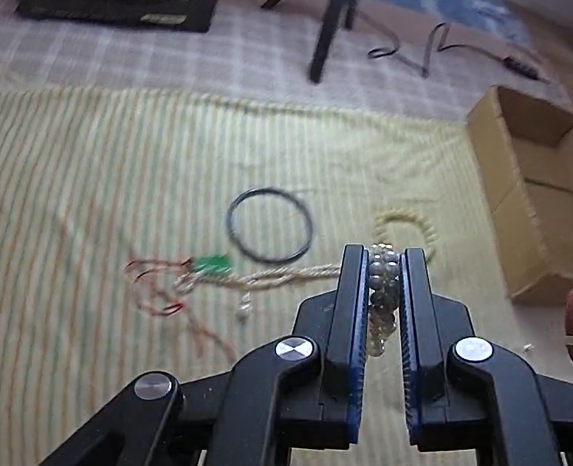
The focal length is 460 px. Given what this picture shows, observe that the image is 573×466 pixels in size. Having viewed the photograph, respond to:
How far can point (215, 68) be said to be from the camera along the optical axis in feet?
1.456

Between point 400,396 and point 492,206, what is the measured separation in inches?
9.12

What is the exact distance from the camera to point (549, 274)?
345 millimetres

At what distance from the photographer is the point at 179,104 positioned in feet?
1.321

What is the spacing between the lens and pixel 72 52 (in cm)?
39.4

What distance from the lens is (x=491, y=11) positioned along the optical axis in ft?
2.634

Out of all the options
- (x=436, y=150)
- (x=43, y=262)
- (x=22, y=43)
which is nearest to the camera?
(x=43, y=262)

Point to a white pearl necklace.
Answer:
(381, 292)

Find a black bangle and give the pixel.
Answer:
(270, 224)

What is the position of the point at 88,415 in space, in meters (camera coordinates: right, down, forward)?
(-0.131, 0.120, 0.257)

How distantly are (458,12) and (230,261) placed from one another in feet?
2.254

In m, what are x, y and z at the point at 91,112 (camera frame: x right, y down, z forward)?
(-0.175, -0.095, 0.365)

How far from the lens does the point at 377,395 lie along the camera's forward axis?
320 millimetres

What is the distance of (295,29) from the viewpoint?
1.703 feet

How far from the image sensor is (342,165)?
1.392 ft

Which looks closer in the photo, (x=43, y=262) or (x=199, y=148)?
(x=43, y=262)

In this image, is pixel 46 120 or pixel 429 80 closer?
pixel 46 120

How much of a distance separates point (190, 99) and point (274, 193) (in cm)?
12.3

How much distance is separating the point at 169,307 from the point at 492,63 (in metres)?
0.611
